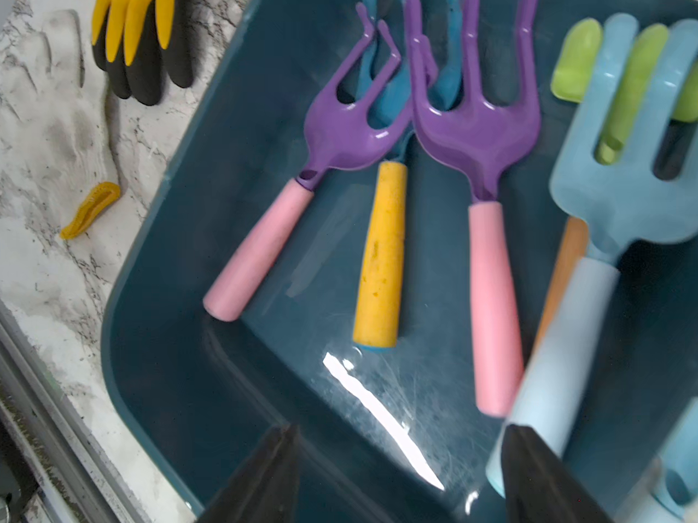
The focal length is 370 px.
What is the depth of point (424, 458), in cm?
21.5
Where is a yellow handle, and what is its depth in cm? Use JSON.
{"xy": [385, 239], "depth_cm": 21.0}
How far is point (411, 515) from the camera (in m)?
0.21
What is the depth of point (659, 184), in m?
0.17
